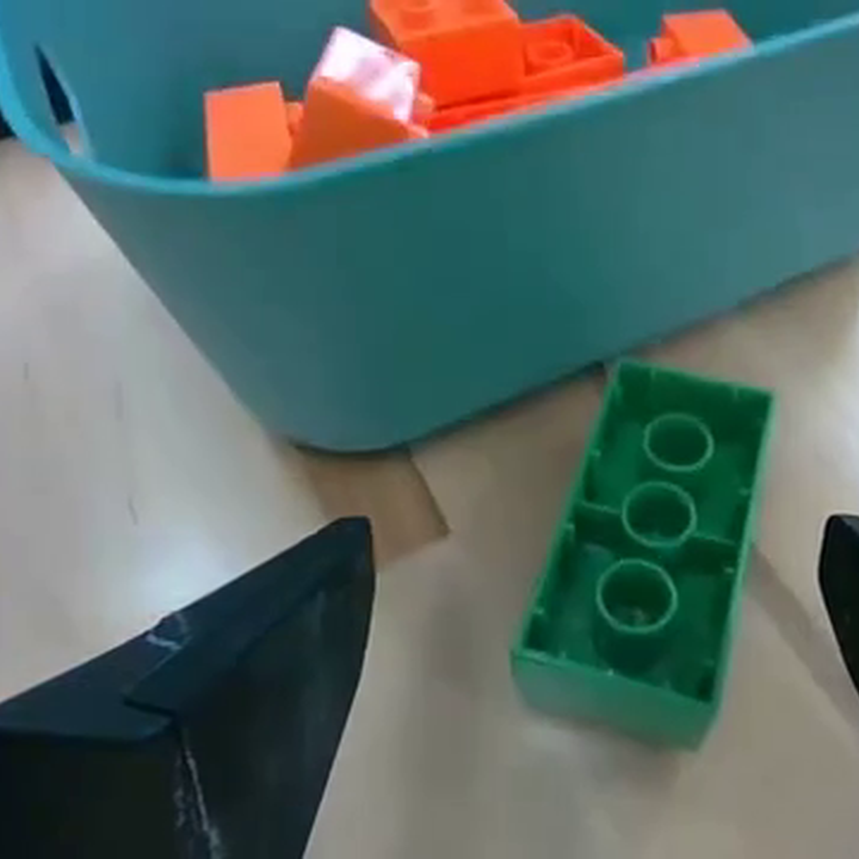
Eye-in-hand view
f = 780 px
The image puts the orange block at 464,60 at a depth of 19.9cm.
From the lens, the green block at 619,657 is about 12.1cm away.
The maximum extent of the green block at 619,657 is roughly 6.4cm.
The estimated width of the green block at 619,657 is 3.1cm.
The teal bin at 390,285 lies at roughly 12.1cm from the camera.
